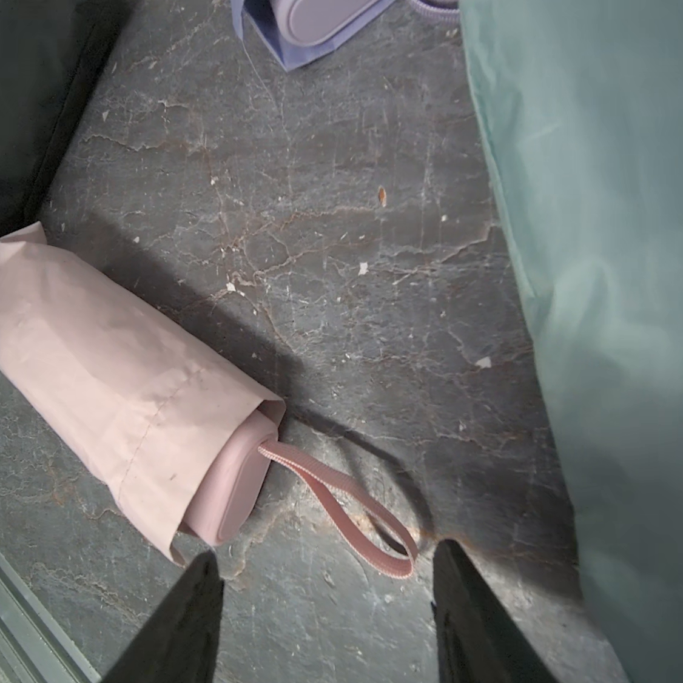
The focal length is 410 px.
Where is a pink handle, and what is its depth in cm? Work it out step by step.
Pixel: (282, 453)
Edges: (285, 444), (412, 571)
Size in the image = √((412 − 285)² + (571 − 444)²) = 180 px
Actual size ≈ 5.9 cm
Depth = focal length × actual size / size in the image = 410 × 5.9 / 180 = 13.4 cm
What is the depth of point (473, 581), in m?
0.084
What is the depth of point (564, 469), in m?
0.100
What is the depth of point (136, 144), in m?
0.222
